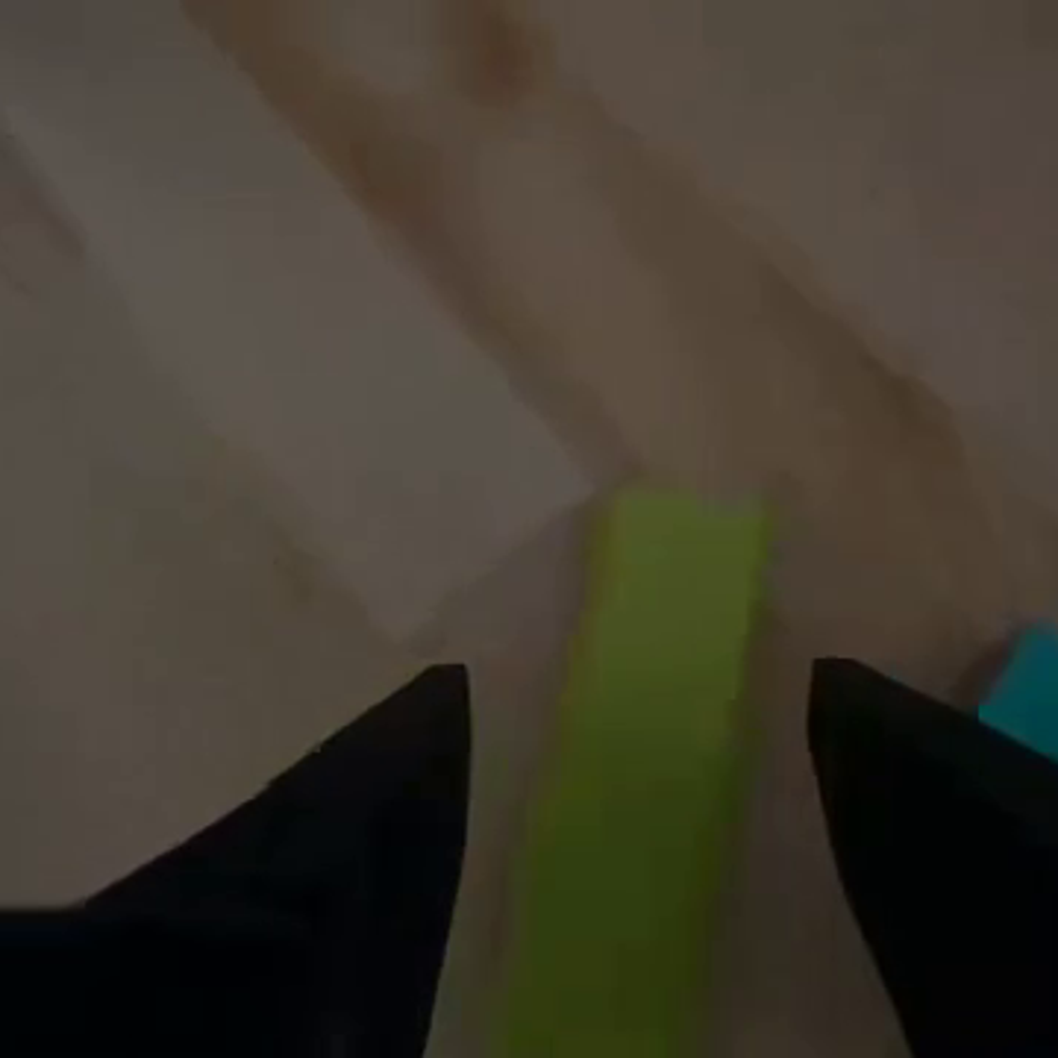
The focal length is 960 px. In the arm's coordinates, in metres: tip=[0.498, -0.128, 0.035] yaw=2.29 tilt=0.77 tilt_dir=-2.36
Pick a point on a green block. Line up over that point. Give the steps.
Green block: pixel (624, 865)
Spot straight below the gripper: (647, 741)
Error right in the image ~ -0.003 m
Error up in the image ~ -0.016 m
Image right, in the arm's axes = (cos(yaw), sin(yaw)) = (cos(2.29), sin(2.29)) = (-0.659, 0.752)
Image up, in the arm's axes = (-sin(yaw), cos(yaw)) = (-0.752, -0.659)
Move = error right * image right + error up * image up = -0.003 * (-0.659, 0.752) + (-0.016) * (-0.752, -0.659) = (0.014, 0.008) m
Target = tip + move = (0.498, -0.128) + (0.014, 0.008) = (0.512, -0.120) m
Distance to move = sqrt(0.014**2 + 0.008**2) = 0.016 m
Lined up to begin with (within 0.02 m)? 0.016 < 0.02, so yes
